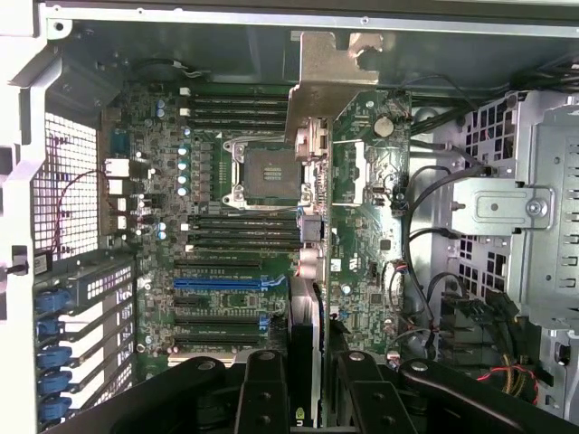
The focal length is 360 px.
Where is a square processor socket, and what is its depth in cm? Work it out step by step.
Pixel: (272, 171)
Endpoints: (243, 172), (300, 173)
Size in pixels = sqrt((300 - 243)^2 + (173 - 172)^2) = 57 px
Physical size: about 5.9 cm
Depth = focal length * physical size / size in pixels = 360 * 5.9 / 57 = 37.3 cm
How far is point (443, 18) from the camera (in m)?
0.219
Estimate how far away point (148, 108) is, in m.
0.364
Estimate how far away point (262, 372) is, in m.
0.096
